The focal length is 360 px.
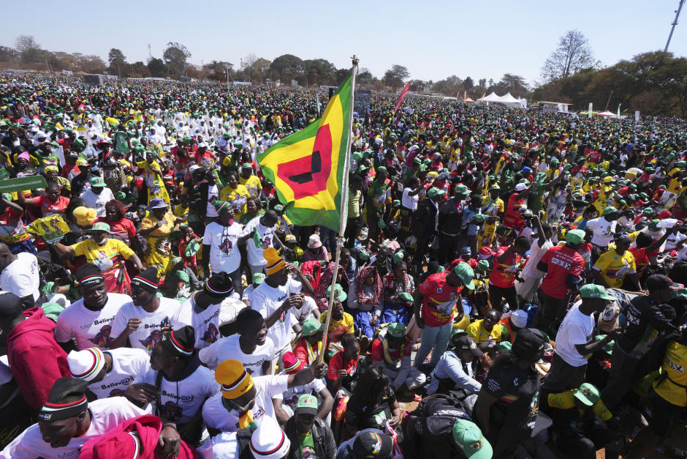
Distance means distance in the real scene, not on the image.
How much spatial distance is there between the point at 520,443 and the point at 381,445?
1502 mm

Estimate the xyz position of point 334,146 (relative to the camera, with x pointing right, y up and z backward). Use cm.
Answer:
(-7, 67, -291)

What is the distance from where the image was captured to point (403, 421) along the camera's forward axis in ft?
9.84

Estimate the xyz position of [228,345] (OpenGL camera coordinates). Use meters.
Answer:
(-0.91, -0.92, -2.86)

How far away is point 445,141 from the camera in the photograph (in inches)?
619

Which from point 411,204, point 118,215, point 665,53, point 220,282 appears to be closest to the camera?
point 220,282

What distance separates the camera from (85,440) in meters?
2.06

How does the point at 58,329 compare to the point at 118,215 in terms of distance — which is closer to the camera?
the point at 58,329

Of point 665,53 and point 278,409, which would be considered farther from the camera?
point 665,53

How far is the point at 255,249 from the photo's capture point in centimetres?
497

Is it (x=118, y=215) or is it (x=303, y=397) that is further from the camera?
(x=118, y=215)

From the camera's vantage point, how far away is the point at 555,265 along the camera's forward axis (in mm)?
4800

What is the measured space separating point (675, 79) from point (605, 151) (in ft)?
150

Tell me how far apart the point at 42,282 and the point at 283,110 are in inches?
844

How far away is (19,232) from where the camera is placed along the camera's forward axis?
483cm

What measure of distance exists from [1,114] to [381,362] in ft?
65.2

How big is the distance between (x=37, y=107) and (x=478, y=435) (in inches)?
982

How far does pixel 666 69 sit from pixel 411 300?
6223 centimetres

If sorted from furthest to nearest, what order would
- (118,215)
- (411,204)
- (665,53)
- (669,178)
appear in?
(665,53)
(669,178)
(411,204)
(118,215)

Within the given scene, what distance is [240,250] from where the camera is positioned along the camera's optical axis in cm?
494

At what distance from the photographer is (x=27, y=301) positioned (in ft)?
10.8

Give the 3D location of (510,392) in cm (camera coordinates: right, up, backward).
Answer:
(126, -123, -271)

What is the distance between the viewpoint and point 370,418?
3.17 metres
